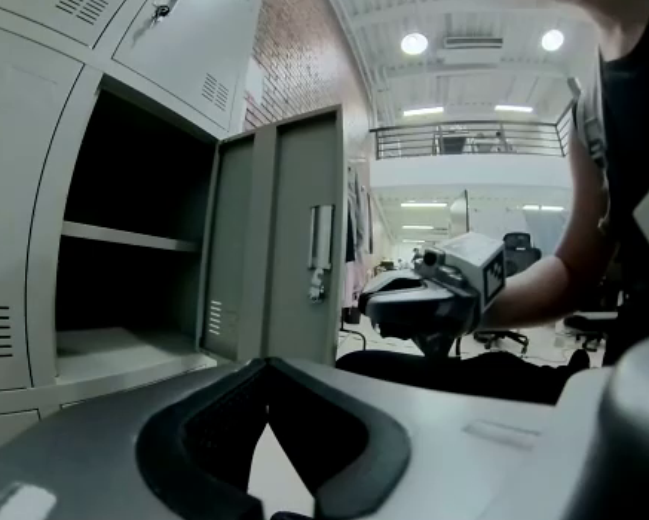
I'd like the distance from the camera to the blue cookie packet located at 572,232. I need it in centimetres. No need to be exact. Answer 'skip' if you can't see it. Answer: skip
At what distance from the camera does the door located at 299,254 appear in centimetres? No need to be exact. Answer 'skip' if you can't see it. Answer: Around 33 cm.
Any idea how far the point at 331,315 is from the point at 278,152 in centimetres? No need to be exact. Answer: About 28 cm.
